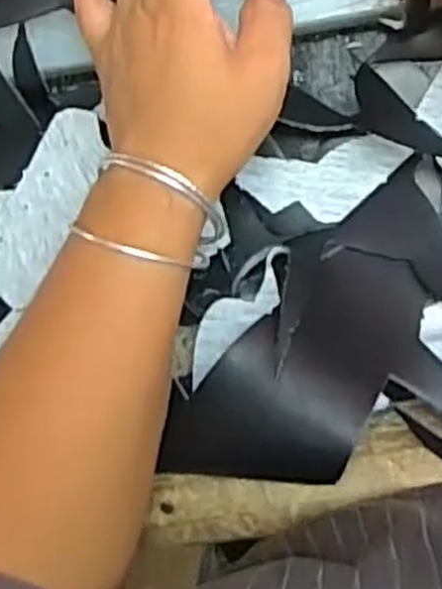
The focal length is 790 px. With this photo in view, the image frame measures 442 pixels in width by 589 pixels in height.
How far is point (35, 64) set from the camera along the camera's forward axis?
1.290 feet

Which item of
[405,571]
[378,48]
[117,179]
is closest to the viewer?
[405,571]

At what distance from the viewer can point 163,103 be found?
33.2 centimetres

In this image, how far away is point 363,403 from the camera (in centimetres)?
35.6

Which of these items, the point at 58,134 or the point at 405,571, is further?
the point at 58,134

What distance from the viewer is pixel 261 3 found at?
0.336m

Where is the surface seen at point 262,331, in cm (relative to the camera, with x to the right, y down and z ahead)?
(1.9, 1.6, 37.0)

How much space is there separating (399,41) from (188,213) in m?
0.147

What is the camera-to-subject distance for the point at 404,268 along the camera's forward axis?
14.98 inches

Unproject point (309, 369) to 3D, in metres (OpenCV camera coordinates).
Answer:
(0.040, 0.032, 0.358)

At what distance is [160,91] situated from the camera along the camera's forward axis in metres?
0.331

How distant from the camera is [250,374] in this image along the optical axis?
14.31 inches

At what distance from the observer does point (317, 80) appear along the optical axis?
399mm

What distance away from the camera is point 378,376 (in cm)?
36.0

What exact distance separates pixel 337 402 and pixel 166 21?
0.590ft

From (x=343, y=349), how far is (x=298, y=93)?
135 mm

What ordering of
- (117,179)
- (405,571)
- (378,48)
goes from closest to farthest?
(405,571) < (117,179) < (378,48)

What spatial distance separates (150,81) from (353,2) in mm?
108

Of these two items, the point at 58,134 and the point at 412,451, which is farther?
the point at 58,134

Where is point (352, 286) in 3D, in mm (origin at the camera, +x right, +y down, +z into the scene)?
(62, -4, 374)

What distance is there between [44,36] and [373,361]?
0.225 metres

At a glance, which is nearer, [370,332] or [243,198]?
[370,332]

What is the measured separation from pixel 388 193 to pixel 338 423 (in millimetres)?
116
